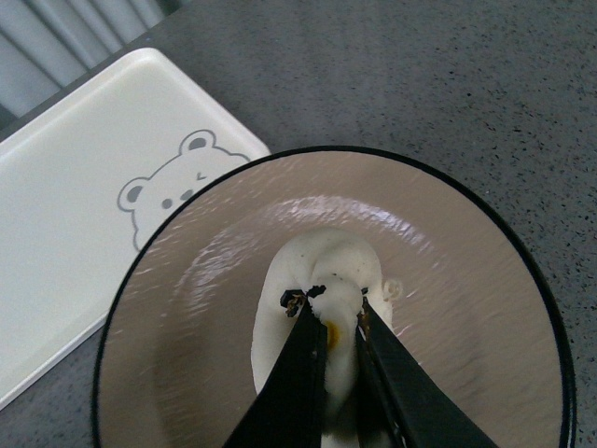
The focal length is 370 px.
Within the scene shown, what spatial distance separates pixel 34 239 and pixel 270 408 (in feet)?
1.14

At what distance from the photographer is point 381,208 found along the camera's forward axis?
0.672 ft

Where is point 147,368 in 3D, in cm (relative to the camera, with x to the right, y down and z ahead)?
(-7.7, 7.1, 19.0)

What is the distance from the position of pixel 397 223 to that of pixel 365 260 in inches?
4.19

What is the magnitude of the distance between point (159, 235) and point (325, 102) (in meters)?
0.18

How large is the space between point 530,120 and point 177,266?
25.3 cm

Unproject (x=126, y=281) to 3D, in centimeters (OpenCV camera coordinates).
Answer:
(-9.6, 2.9, 20.8)

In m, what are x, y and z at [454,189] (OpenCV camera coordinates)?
(0.078, -0.020, 0.185)

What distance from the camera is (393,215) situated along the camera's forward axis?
201 millimetres

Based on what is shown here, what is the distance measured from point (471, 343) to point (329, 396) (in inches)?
4.35

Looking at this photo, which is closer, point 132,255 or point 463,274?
point 463,274

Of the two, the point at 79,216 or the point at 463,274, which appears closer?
the point at 463,274

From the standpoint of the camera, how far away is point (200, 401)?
0.19 m

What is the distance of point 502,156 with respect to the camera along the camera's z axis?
0.25 meters

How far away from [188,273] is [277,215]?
0.204 feet

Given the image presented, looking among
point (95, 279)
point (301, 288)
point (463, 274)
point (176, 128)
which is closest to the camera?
point (301, 288)

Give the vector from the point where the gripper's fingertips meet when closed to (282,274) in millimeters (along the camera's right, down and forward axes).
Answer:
(-13, -8, 6)

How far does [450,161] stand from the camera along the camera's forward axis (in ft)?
0.84

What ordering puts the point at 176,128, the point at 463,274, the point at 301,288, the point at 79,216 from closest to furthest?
the point at 301,288 → the point at 463,274 → the point at 79,216 → the point at 176,128

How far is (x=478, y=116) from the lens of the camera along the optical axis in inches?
10.56

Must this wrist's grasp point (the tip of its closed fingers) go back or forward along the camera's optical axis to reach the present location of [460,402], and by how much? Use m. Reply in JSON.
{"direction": "forward", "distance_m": 0.056}

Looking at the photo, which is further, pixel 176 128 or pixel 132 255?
pixel 176 128

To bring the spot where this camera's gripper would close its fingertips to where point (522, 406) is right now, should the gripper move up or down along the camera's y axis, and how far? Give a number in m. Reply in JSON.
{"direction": "down", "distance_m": 0.046}

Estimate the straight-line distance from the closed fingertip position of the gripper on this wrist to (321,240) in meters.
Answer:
0.02

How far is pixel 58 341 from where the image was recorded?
26.1 cm

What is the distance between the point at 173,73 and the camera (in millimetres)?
391

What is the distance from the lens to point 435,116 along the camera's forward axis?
10.92 inches
